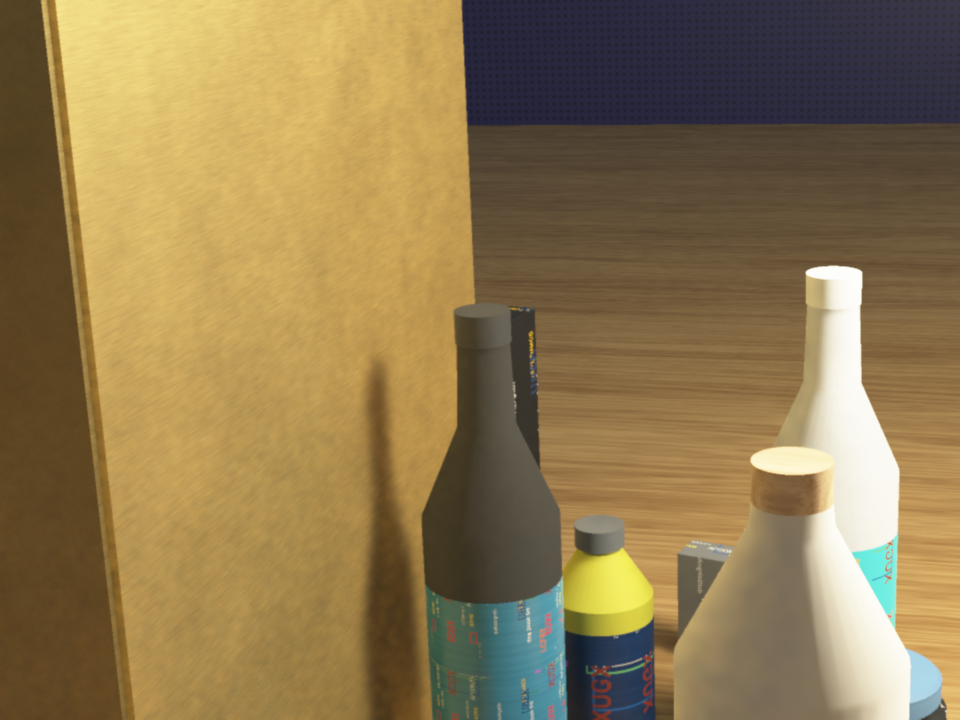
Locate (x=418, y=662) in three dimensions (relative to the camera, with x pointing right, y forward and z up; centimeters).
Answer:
(-3.7, 100.9, -18.1)

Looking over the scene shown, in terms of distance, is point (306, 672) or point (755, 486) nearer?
point (755, 486)

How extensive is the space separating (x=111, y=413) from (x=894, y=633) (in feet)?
1.01

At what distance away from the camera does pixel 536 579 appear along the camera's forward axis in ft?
2.94

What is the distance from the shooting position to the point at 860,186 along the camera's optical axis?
2.77 m

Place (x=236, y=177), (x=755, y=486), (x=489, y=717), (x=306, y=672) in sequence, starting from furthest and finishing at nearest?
(x=489, y=717)
(x=306, y=672)
(x=236, y=177)
(x=755, y=486)

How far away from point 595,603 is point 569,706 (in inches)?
2.81

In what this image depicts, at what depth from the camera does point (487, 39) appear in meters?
3.57

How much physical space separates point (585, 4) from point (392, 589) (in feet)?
8.83

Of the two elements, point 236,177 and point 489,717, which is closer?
point 236,177

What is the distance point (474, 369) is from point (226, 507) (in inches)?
7.21

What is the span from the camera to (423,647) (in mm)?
1016

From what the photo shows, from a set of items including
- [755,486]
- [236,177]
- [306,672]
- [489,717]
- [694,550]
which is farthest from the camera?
[694,550]

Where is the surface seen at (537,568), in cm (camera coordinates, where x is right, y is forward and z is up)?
(3.1, 89.6, -11.1)

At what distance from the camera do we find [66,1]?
0.60 m

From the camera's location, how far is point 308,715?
849 mm

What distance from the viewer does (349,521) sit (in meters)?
0.89

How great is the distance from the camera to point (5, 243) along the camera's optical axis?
628 millimetres

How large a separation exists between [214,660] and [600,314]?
1345mm

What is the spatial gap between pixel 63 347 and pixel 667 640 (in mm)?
651

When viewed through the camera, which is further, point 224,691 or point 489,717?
point 489,717

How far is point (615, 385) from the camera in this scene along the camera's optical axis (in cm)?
176.6

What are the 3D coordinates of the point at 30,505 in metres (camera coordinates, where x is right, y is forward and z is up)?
(-0.176, 0.658, -0.057)
